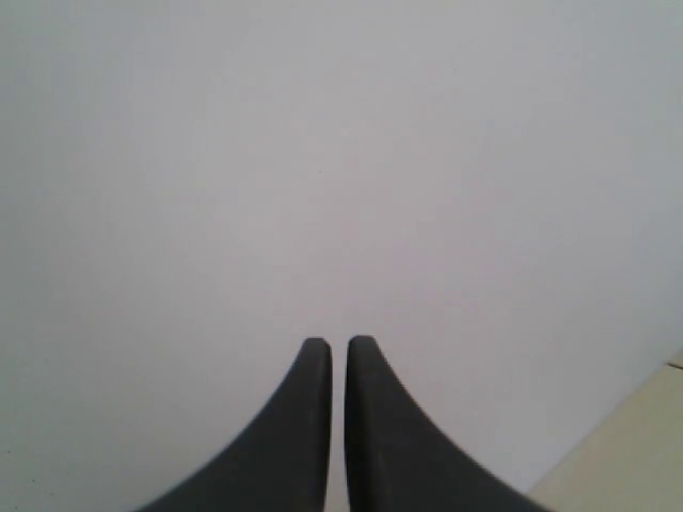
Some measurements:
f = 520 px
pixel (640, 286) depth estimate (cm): 69
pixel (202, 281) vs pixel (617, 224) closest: pixel (202, 281)
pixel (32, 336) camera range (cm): 52
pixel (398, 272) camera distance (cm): 61
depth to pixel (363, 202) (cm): 58
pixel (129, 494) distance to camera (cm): 58
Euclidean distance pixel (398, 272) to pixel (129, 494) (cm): 38
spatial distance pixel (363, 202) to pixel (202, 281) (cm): 19
